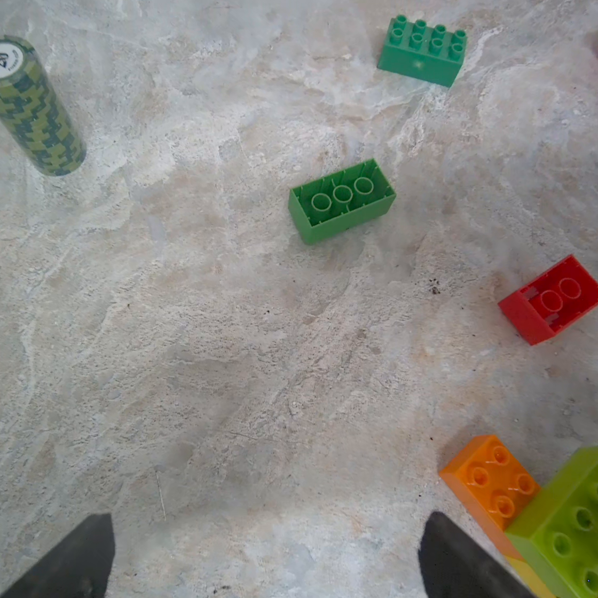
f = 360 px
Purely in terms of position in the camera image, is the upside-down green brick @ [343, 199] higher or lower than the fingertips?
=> Higher
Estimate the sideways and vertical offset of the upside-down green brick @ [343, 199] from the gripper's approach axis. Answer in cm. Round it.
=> Right: 5 centimetres / up: 5 centimetres
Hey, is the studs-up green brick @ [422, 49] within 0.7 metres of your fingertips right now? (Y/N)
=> Y
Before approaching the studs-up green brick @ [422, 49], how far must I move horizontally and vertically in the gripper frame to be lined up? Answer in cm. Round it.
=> Right: 12 centimetres / up: 14 centimetres
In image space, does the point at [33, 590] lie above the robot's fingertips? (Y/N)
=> N
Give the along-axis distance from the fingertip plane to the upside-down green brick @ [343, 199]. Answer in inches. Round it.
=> 7 inches
